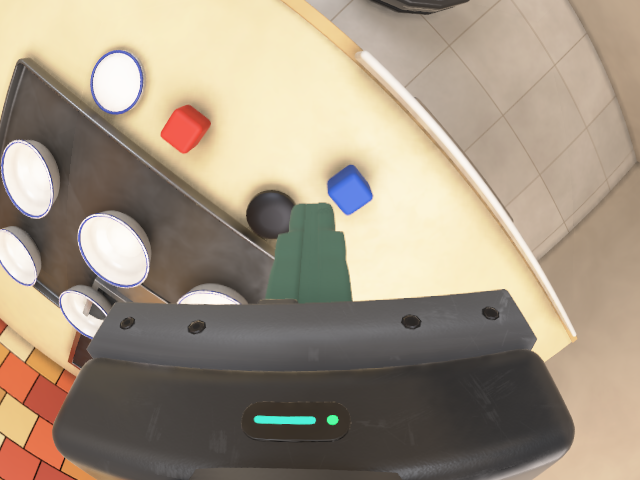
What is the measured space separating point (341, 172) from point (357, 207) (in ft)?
0.18

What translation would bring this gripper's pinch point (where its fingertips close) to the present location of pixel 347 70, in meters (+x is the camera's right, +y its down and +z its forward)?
(0.040, -0.216, 0.225)

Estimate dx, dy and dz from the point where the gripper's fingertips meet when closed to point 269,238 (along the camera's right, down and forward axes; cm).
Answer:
(-7.5, 0.8, 33.5)

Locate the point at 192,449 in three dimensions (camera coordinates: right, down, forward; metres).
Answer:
(-0.022, 0.036, 0.045)

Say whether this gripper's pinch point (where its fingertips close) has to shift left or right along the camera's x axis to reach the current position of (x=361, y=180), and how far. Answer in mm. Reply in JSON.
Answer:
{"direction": "right", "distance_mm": 59}

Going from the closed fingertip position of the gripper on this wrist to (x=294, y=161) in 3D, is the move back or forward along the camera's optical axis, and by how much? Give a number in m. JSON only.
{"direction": "forward", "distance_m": 0.294}

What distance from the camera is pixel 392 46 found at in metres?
1.09

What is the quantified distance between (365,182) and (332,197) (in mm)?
52

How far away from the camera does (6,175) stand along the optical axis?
0.39 meters

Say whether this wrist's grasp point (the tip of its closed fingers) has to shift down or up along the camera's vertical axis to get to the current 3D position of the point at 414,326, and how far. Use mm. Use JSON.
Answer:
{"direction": "down", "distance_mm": 29}

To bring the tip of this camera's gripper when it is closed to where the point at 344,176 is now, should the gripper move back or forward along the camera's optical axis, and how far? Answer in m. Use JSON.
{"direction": "forward", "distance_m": 0.265}

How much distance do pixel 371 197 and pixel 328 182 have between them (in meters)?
0.07

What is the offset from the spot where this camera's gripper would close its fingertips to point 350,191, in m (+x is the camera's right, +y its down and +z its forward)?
(0.044, -0.055, 0.265)

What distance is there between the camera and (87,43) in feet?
1.12

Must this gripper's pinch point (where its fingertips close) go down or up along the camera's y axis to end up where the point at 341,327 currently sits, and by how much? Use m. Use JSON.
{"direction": "down", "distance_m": 0.030}

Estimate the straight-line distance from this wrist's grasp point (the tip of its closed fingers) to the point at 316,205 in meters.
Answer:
0.01

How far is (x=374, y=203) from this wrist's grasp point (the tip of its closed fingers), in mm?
344

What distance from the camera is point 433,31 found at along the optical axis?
105.0cm

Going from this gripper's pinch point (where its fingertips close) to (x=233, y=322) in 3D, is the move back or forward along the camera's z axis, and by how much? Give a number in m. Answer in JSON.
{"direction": "back", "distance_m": 0.091}

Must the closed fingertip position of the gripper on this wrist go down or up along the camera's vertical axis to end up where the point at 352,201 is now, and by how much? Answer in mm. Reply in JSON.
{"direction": "up", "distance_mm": 42}
